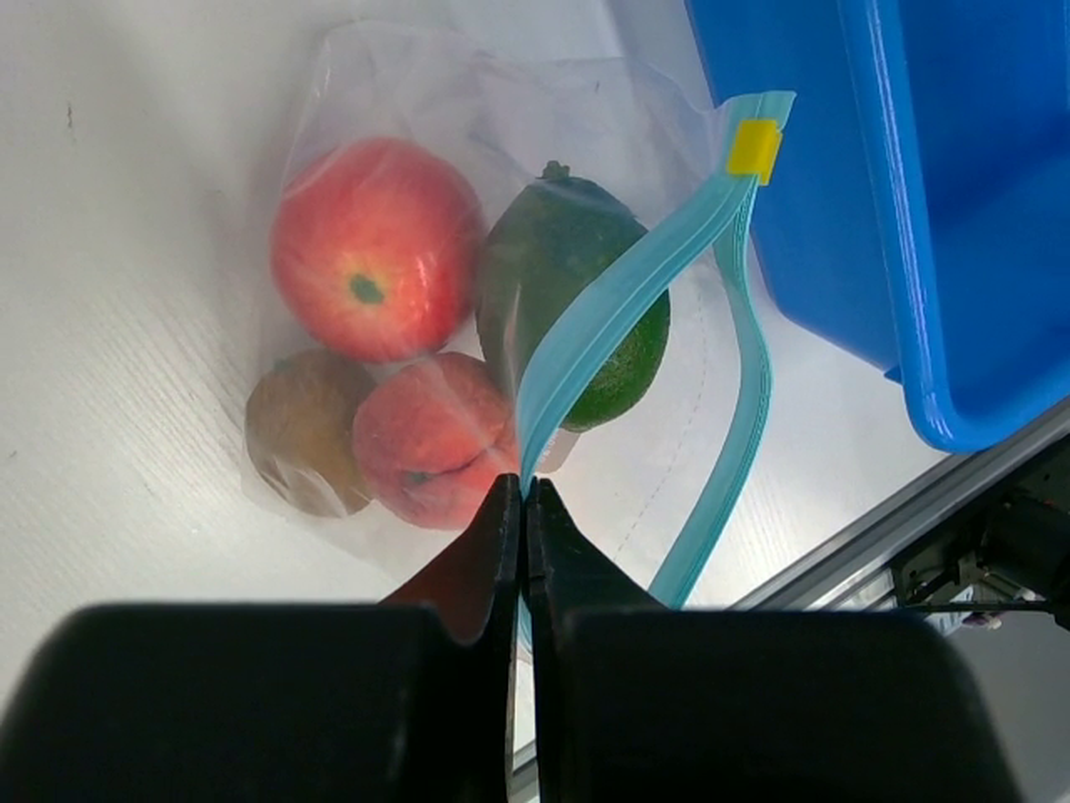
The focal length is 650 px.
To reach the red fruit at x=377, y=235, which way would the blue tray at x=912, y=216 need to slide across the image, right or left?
Left
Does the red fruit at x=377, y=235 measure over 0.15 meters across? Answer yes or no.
No
